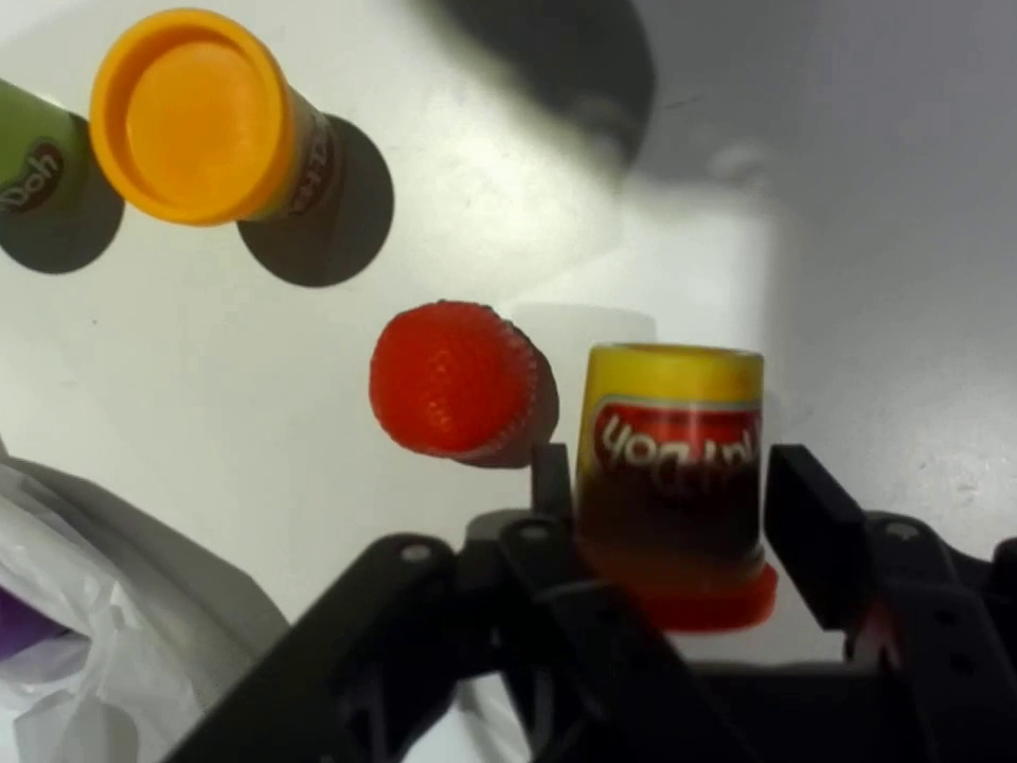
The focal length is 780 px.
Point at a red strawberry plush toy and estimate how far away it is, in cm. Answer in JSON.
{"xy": [453, 376], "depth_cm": 18.8}
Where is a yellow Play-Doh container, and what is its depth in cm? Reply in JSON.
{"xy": [675, 391], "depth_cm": 14.8}
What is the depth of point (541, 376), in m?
0.23
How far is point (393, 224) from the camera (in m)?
0.24
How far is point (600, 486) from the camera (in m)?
0.15
